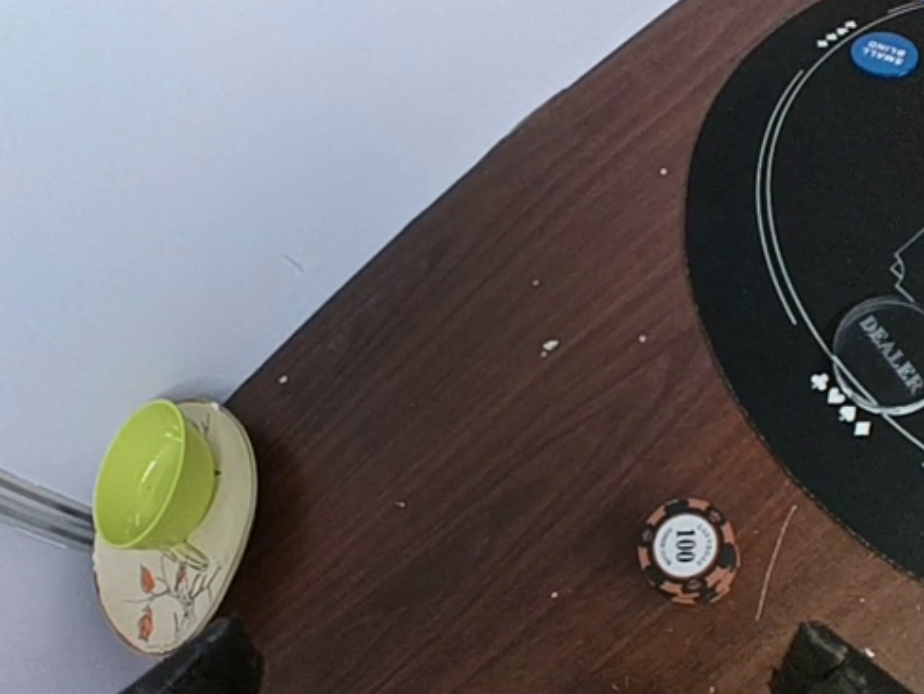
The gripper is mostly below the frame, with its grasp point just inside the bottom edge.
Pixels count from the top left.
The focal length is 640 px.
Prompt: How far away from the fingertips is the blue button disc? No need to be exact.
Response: 44 centimetres

